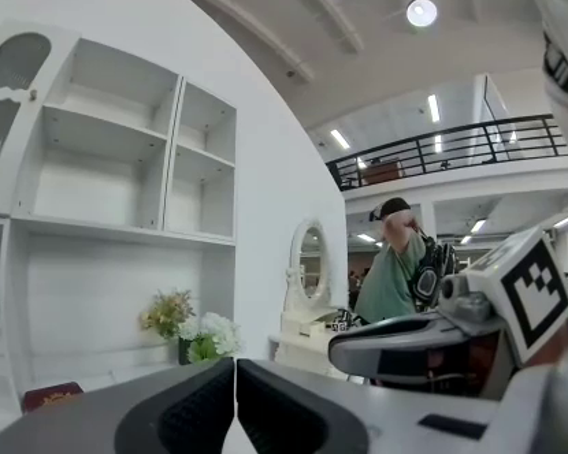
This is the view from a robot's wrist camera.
Which is closer to where the photo was taken from, pixel (303, 252) or pixel (418, 159)?
Answer:
Pixel (303, 252) is closer to the camera.
Distance of pixel (356, 257) relative to pixel (351, 125)?
Answer:
roughly 3.51 meters
What distance separates pixel (337, 170) from the camera?
Answer:
Close to 5.19 meters.
I want to know how far pixel (70, 368) is from the camera.
Answer:
0.36 meters from the camera.
